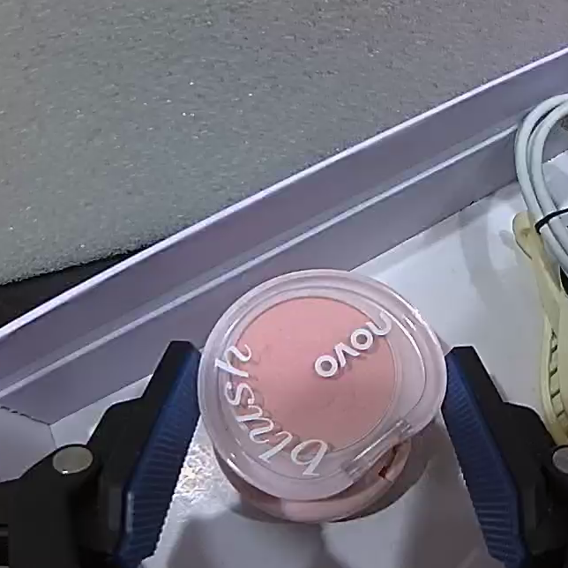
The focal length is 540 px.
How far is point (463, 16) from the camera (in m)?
0.134
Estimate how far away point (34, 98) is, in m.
0.118
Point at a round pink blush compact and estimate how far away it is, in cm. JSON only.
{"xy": [324, 396], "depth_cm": 11.2}
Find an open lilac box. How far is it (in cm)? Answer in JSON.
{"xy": [337, 184], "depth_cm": 13.6}
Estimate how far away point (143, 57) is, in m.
0.119
